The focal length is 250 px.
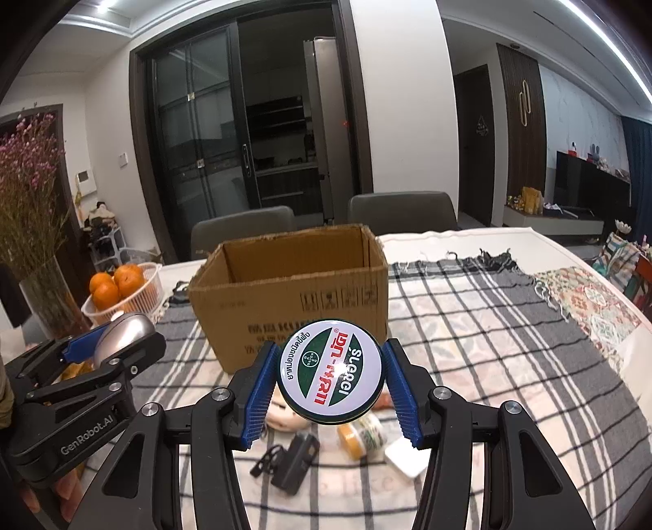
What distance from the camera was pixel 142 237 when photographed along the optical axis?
4.952ft

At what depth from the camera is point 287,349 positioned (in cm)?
10.8

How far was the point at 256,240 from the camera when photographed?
1.236 ft

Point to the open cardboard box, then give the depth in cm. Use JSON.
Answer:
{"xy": [294, 285], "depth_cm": 24.9}

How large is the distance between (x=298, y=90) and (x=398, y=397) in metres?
3.774

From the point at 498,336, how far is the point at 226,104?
69.33 inches

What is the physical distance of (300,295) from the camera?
25.5 centimetres

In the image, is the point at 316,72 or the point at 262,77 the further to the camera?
the point at 262,77

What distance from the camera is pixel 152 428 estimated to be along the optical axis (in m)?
0.053

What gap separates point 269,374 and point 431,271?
1.642ft

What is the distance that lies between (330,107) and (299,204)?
2.051 meters

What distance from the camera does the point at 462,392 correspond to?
26.5 centimetres

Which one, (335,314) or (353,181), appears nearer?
(335,314)

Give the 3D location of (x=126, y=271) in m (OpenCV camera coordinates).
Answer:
(-0.486, -0.023, 0.455)

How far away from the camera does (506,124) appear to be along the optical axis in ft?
5.905

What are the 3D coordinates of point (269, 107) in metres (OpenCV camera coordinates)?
(-0.844, -2.417, 2.836)

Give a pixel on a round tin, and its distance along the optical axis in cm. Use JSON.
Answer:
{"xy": [331, 371], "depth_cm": 10.1}

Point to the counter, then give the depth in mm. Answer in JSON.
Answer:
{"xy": [468, 326], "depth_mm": 364}

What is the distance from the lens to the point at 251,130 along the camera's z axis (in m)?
3.013

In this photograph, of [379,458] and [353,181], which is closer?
[379,458]
